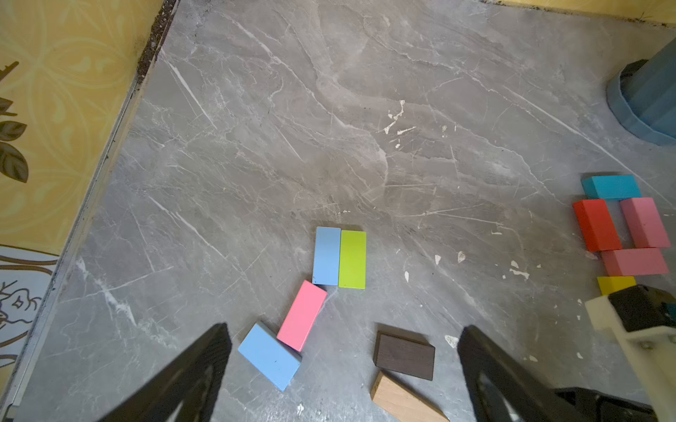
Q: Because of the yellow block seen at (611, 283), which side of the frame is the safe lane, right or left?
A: Left.
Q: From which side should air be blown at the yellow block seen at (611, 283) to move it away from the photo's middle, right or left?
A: Left.
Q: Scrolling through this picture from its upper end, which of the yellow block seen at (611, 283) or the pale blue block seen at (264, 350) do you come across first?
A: The yellow block.
